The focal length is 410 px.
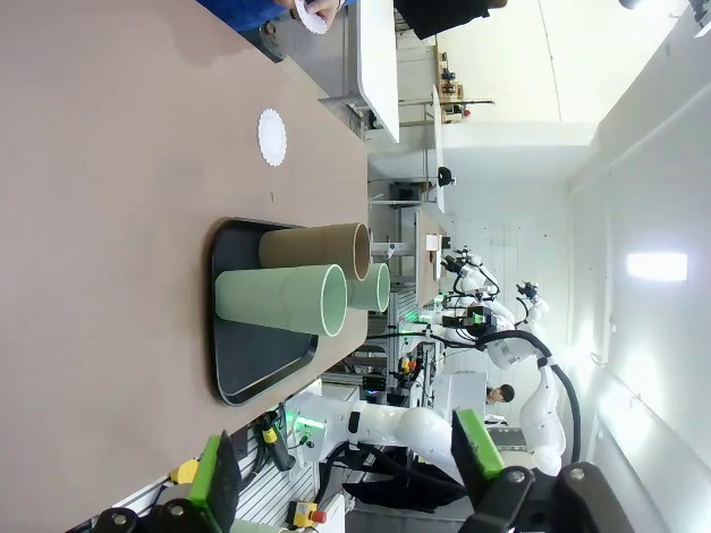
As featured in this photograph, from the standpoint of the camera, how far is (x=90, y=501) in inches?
11.73

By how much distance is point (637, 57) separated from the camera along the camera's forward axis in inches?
123.69

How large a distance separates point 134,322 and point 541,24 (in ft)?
15.20

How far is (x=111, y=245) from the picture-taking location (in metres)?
0.34

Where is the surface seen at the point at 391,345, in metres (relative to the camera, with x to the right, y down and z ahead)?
(0.224, 0.485, 2.498)

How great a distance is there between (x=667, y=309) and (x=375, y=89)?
2.67m

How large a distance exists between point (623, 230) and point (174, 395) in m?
3.90

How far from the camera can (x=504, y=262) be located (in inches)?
186.70

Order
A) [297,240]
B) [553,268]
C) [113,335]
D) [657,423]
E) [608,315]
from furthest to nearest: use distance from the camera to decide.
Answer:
[553,268] > [608,315] > [657,423] > [297,240] > [113,335]

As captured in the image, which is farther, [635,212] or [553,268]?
[553,268]

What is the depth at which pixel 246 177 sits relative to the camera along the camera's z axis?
0.56m

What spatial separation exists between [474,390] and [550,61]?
3.31 m

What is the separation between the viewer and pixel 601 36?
3.27 metres

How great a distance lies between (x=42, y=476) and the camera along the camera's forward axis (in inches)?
9.82

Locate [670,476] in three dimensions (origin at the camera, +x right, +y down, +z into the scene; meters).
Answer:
(2.230, 1.471, 1.995)

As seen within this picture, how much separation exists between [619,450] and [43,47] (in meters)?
4.17

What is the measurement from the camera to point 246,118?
0.54 metres

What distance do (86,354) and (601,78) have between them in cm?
457.4

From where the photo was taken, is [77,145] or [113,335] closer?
[77,145]

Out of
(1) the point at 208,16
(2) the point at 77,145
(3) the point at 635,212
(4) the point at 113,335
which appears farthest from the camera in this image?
(3) the point at 635,212

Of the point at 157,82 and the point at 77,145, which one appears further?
the point at 157,82

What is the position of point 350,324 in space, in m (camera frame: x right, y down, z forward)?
(-0.012, 0.151, 1.057)

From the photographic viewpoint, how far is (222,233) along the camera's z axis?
503mm
